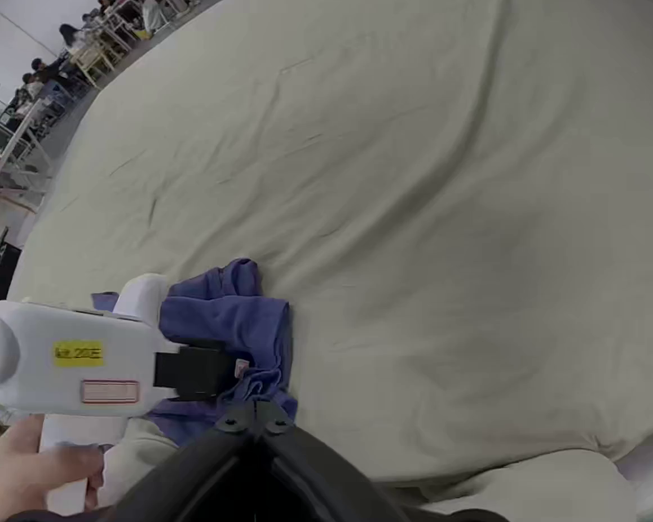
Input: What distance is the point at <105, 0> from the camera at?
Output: About 3.434 metres
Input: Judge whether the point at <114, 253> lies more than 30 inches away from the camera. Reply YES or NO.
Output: NO
